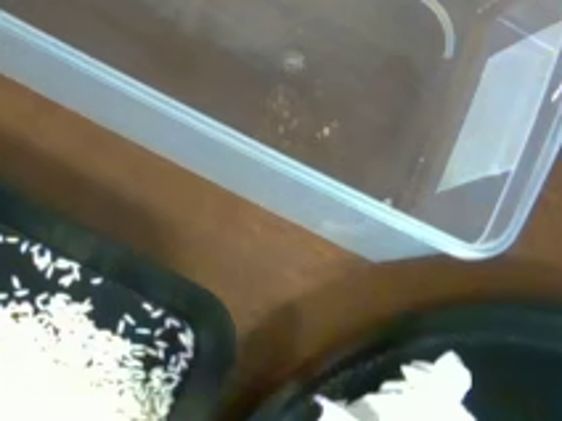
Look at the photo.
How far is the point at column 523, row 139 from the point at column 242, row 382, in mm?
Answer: 169
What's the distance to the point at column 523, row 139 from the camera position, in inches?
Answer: 15.6
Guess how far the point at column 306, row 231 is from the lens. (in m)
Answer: 0.452
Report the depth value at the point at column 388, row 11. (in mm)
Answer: 492
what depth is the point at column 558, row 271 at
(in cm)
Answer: 49.1
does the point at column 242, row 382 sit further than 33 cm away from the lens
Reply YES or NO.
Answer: YES.
